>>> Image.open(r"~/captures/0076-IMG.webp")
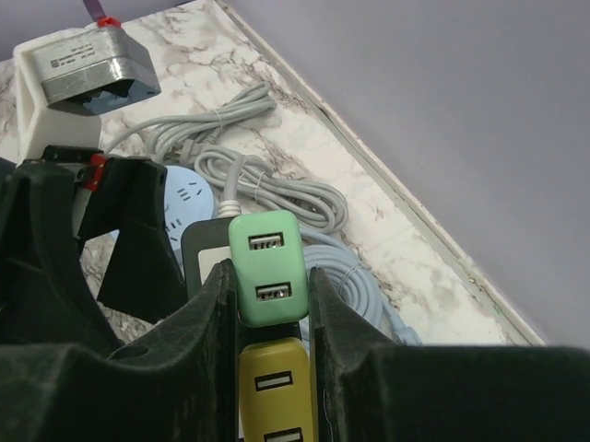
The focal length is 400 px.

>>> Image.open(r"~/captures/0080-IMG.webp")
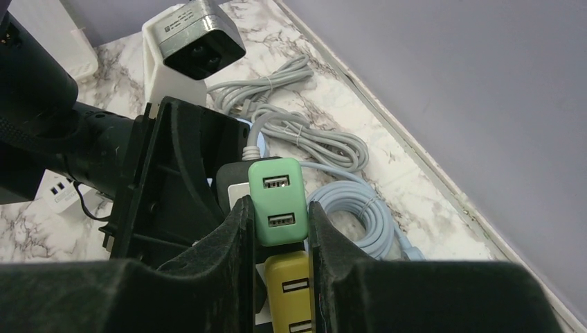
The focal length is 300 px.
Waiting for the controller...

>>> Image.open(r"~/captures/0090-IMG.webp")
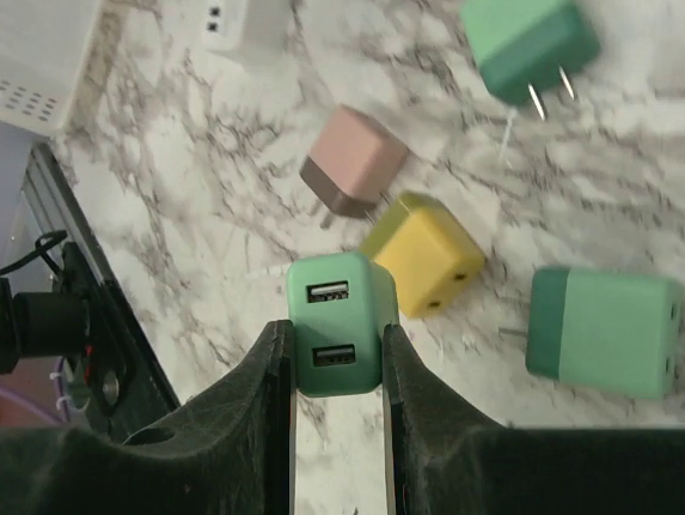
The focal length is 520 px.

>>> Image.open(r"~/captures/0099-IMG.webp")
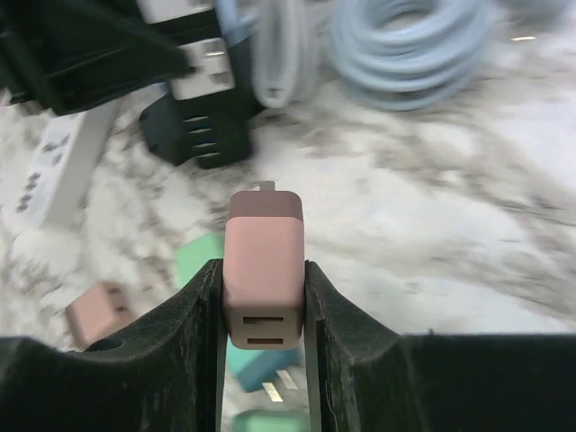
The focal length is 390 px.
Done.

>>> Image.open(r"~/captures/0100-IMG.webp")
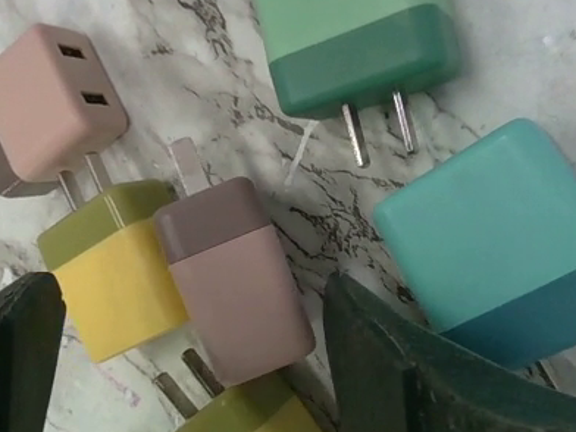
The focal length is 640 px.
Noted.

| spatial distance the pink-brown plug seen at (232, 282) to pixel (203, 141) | 5 centimeters |
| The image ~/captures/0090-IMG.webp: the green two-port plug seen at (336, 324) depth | 14 centimeters |
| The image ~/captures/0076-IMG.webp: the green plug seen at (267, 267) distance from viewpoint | 14 centimeters |
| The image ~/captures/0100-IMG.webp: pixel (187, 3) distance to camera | 19 centimeters |
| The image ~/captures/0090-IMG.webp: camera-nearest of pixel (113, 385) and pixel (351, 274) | pixel (351, 274) |
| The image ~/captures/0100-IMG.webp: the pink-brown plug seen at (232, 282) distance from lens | 16 centimeters |
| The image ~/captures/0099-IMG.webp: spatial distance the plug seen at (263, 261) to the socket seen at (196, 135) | 18 centimeters |
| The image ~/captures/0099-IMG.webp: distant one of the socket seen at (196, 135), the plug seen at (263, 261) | the socket |
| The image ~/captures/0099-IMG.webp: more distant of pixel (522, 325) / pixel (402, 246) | pixel (402, 246) |
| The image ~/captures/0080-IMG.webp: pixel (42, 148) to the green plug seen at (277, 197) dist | 16 centimeters |
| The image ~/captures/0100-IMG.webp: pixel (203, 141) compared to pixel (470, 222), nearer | pixel (470, 222) |
